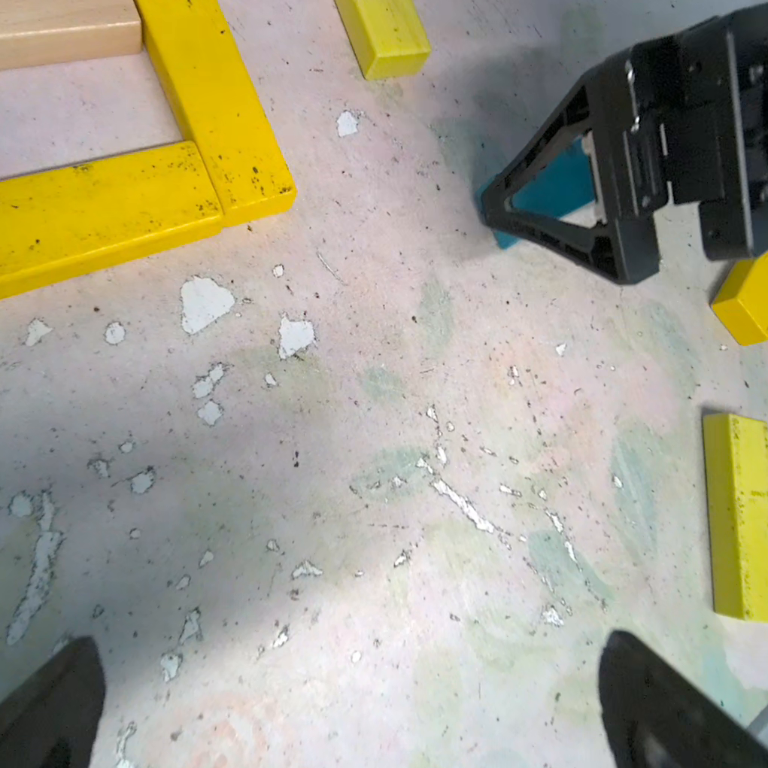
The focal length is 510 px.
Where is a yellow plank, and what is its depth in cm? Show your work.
Position in the image: (194, 53)
Edge pixels: (172, 108), (249, 75)
Size in the image = sqrt((249 - 172)^2 + (108 - 75)^2) = 84 px
Physical size: about 3.1 cm
Distance from the camera = focal length * physical size / size in the image = 510 * 3.1 / 84 = 18.8 cm
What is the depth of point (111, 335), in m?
0.170
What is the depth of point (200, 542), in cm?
16.7
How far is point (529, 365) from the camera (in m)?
0.227
